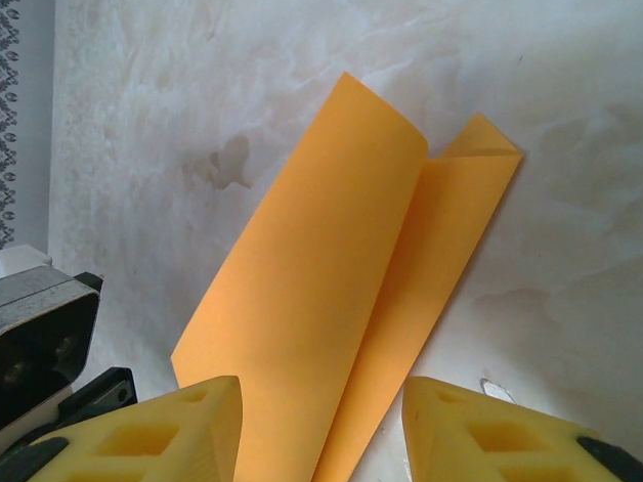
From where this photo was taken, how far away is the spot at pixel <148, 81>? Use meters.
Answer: 0.292 meters
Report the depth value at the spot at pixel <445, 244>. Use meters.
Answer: 0.113 meters
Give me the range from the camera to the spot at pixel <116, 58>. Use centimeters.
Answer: 35.1 centimeters
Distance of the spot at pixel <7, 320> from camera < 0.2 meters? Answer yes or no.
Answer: Yes
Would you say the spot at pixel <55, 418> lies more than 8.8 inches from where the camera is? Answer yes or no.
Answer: No
